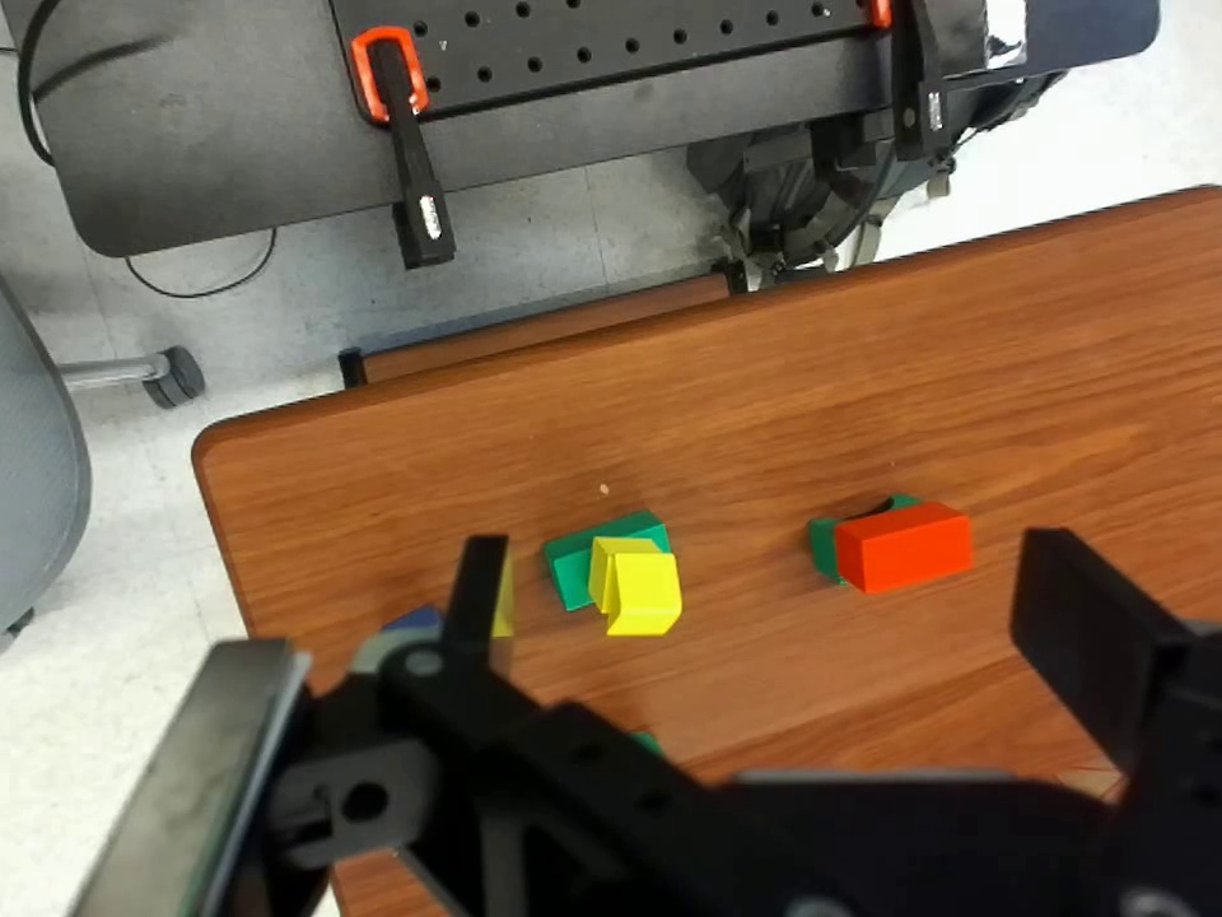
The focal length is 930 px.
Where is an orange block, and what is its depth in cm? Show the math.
Pixel: (901, 545)
Edges: (838, 562), (970, 531)
Size in the image = √((970 - 838)² + (562 - 531)²) = 136 px
True size ≈ 7.2 cm
Distance from the camera = focal length × true size / size in the image = 930 × 7.2 / 136 = 49.2 cm
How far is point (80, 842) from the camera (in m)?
1.260
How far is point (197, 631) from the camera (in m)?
1.238
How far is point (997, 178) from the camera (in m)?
1.427
